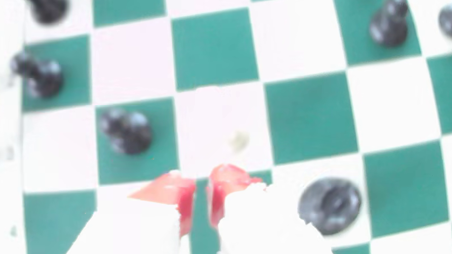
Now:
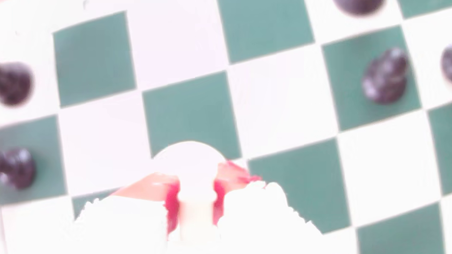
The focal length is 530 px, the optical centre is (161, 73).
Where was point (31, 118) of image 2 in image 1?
[64, 36]
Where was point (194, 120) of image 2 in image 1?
[216, 46]
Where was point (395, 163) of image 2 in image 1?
[394, 100]
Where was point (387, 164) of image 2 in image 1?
[388, 99]
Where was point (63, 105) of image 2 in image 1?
[96, 26]
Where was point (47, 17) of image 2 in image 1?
out of view
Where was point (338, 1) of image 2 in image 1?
out of view
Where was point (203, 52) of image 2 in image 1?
out of view
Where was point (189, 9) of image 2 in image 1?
out of view
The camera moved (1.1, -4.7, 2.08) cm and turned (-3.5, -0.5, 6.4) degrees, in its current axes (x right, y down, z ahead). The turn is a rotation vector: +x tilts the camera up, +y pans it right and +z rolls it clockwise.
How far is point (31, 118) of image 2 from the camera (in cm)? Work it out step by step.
Match in image 1: (64, 36)
Lens distortion: small
With the camera's turn undone = (64, 36) rotated by (3.5, 0.5, -6.4) degrees = (63, 14)
Parallax in y = 14 − 118 = -104 px
Pixels from centre = 14 − 73 = -59 px
Depth = (focal length × move down − pixels from centre × move ahead) / parallax = (530 × (-4.7) − (-59) × 2.08) / (-104) = (-2491 − (-122.72)) / (-104) = -2368.28 / (-104) = 22.8 cm
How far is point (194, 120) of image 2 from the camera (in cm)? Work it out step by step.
Match in image 1: (216, 46)
Lens distortion: small
With the camera's turn undone = (216, 46) rotated by (3.5, 0.5, -6.4) degrees = (216, 7)
Parallax in y = 7 − 120 = -113 px
Pixels from centre = 7 − 73 = -66 px
Depth = (focal length × move down − pixels from centre × move ahead) / parallax = (530 × (-4.7) − (-66) × 2.08) / (-113) = (-2491 − (-137.28)) / (-113) = -2353.72 / (-113) = 20.8 cm
